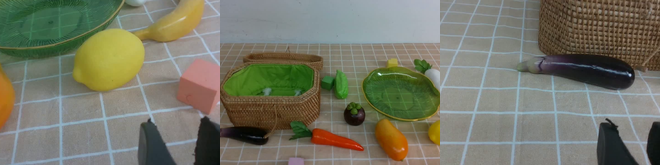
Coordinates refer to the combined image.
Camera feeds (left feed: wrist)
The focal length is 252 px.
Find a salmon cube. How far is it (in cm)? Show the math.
Position in the image: (203, 84)
Edge pixels: (192, 106), (212, 63)
Size in pixels = sqrt((212 - 192)^2 + (106 - 63)^2) = 47 px
Actual size: about 4.8 cm
Distance = focal length * actual size / size in pixels = 252 * 4.8 / 47 = 25.7 cm
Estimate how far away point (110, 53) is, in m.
0.26
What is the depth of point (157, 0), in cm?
42.8
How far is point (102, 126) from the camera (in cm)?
26.5
